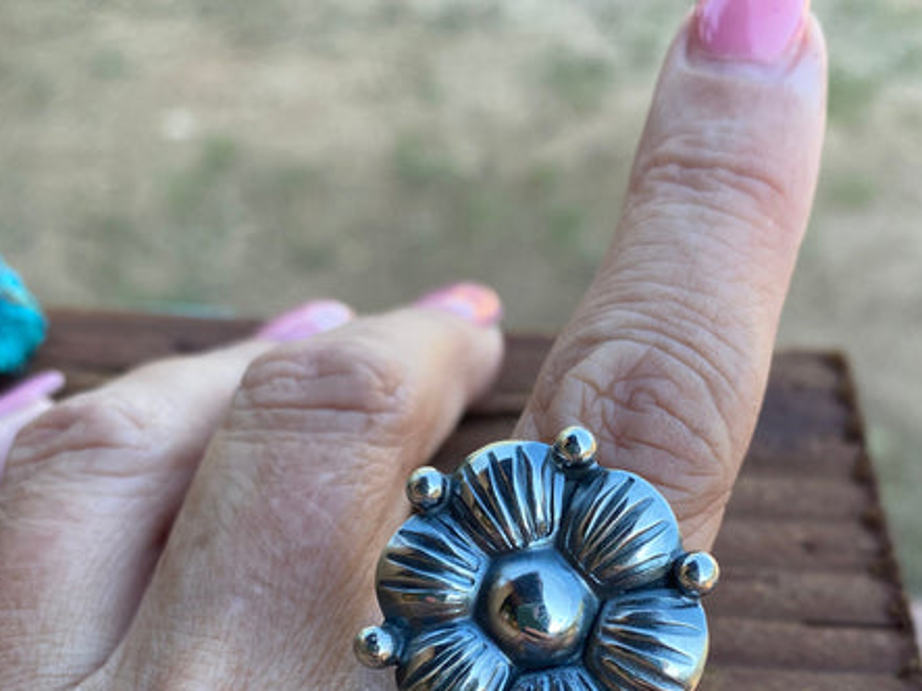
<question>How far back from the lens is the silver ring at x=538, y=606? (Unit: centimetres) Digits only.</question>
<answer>19.6</answer>
